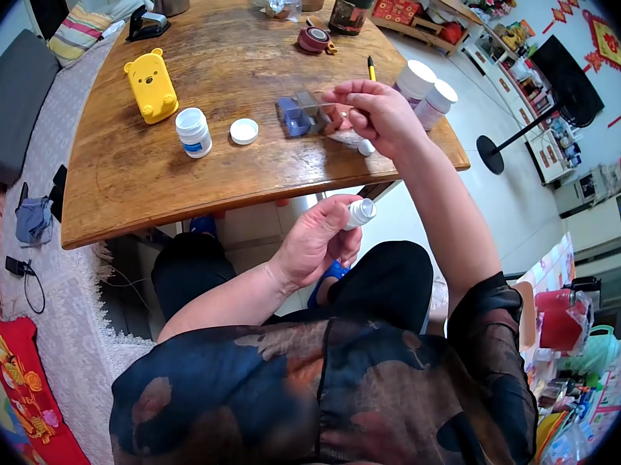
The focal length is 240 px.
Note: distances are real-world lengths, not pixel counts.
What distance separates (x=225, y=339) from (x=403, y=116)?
0.314 metres

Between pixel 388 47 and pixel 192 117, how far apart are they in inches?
21.53

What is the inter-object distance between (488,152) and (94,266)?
8.218ft

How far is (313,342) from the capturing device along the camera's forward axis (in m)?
0.270

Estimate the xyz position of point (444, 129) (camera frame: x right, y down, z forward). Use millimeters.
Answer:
(282, -213, 412)

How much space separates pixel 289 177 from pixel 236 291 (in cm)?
16.5

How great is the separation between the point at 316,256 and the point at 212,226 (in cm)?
66.0

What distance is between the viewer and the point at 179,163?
28.9 cm

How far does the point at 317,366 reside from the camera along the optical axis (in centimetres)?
22.9

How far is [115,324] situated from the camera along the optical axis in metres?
0.468

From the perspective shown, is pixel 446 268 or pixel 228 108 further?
pixel 228 108

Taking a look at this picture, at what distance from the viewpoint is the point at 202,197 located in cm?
28.5

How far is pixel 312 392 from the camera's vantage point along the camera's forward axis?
0.693 feet

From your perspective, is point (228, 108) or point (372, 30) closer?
point (228, 108)

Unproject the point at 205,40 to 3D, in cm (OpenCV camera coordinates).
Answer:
(-22.9, -41.9, 35.8)

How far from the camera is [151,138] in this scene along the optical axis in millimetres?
287

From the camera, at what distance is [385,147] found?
0.275 meters

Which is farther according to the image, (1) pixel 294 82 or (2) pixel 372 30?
(2) pixel 372 30

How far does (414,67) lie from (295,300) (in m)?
0.839

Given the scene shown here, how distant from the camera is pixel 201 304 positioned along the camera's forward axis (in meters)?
0.304

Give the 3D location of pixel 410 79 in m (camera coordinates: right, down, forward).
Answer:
(0.145, -0.217, 0.270)
